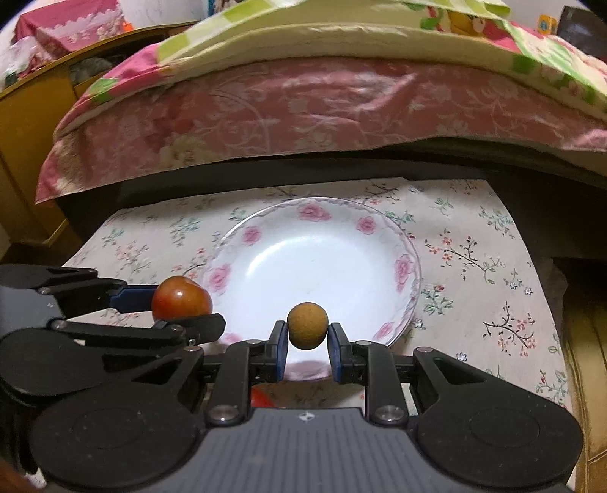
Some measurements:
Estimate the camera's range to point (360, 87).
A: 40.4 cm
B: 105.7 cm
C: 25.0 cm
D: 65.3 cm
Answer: C: 25.0 cm
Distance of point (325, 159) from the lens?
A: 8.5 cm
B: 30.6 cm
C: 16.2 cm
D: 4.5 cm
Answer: B: 30.6 cm
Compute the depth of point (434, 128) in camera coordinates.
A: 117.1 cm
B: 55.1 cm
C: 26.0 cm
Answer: C: 26.0 cm
